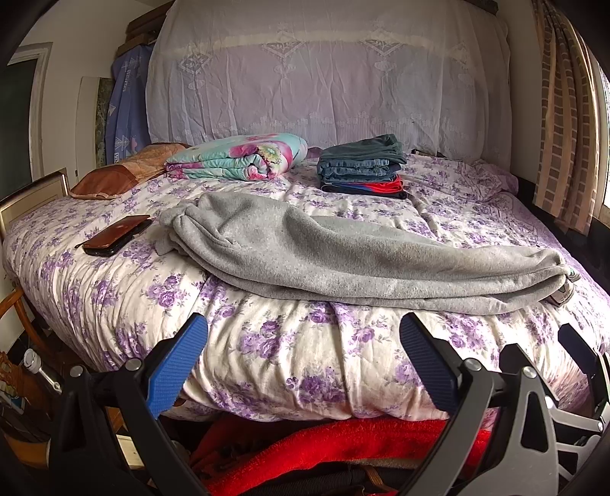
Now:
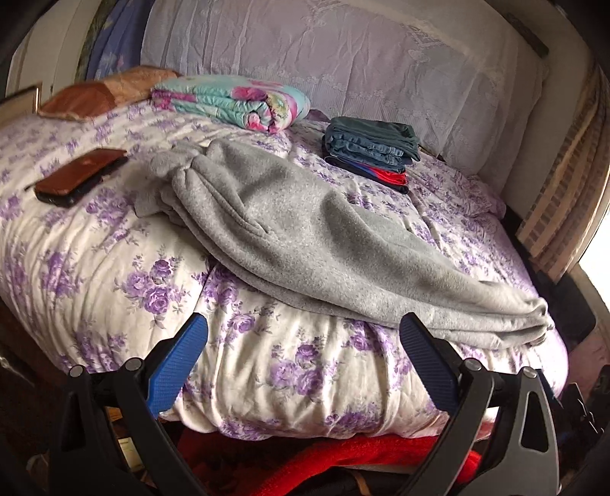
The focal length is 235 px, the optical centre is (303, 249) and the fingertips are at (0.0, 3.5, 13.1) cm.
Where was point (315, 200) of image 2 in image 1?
[276, 217]
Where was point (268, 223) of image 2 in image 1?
[236, 239]
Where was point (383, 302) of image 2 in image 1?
[333, 280]
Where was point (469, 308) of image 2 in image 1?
[450, 276]
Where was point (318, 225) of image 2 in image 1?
[282, 235]
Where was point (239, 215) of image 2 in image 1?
[214, 236]
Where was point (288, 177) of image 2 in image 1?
[253, 206]
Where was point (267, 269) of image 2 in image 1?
[234, 268]
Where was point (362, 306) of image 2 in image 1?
[311, 285]
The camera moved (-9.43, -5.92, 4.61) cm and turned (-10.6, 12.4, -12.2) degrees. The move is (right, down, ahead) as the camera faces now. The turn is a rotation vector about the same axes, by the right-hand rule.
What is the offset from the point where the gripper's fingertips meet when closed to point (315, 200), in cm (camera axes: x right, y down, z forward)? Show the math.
Same point in image 1: (276, 217)
Lens distortion: small
Corrected for the turn = (276, 217) rotated by (10.6, -12.4, 12.2) degrees = (233, 157)
Disparity in x = 233 - 315 = -82 px
Pixels from centre = 233 - 303 = -70 px
Depth = (focal length × move right - pixels from centre × move ahead) / disparity = (235 × (-9.43) - (-70) × 4.61) / (-82) = (-2216.05 - (-322.7)) / (-82) = -1893.35 / (-82) = 23.1 cm
Right of the camera ≈ 1.2 cm
Down from the camera ≈ -5.0 cm
Offset = (right, down, depth) - fingertips = (1.2, -5.0, 23.1) - (0.0, 3.5, 13.1) = (1.2, -8.5, 10.0) cm
Between the fingers? no
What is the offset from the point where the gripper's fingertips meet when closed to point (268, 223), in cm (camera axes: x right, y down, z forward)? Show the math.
Same point in image 1: (236, 239)
Lens distortion: small
Corrected for the turn = (236, 239) rotated by (10.6, -12.4, 12.2) degrees = (183, 170)
Disparity in x = 183 - 268 = -85 px
Pixels from centre = 183 - 303 = -120 px
Depth = (focal length × move right - pixels from centre × move ahead) / disparity = (235 × (-9.43) - (-120) × 4.61) / (-85) = (-2216.05 - (-553.2)) / (-85) = -1662.85 / (-85) = 19.6 cm
Right of the camera = (x - centre x) × depth / focal length = (268 - 303) × 19.6 / 235 = -2.9 cm
Down from the camera = (y - centre y) × depth / focal length = (223 - 249) × 19.6 / 235 = -2.2 cm
Offset = (right, down, depth) - fingertips = (-2.9, -2.2, 19.6) - (0.0, 3.5, 13.1) = (-2.9, -5.7, 6.5) cm
Between the fingers? no
